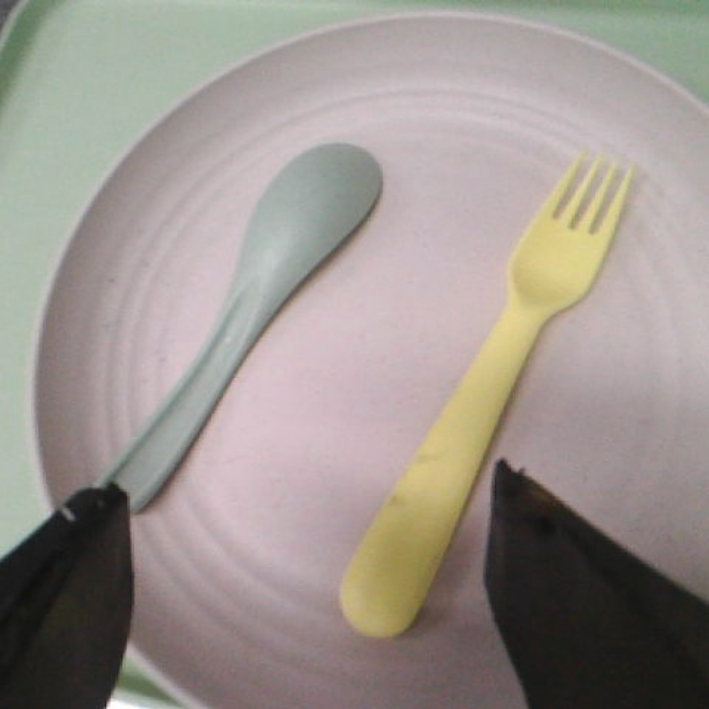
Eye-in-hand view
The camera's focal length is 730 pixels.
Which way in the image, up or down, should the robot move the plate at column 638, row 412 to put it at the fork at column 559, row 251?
up
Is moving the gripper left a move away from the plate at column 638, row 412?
yes
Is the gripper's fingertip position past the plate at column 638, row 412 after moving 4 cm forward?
no
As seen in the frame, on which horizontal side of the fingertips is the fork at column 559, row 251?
right
